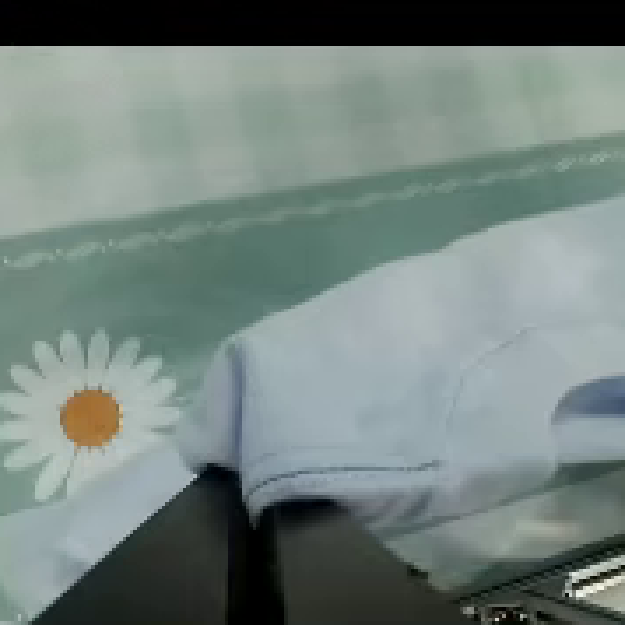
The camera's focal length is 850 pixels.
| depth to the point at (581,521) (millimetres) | 620 |
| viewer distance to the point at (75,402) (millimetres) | 526 |
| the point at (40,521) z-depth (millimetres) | 506 |
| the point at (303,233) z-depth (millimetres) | 599 |
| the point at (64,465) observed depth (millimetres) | 516 |
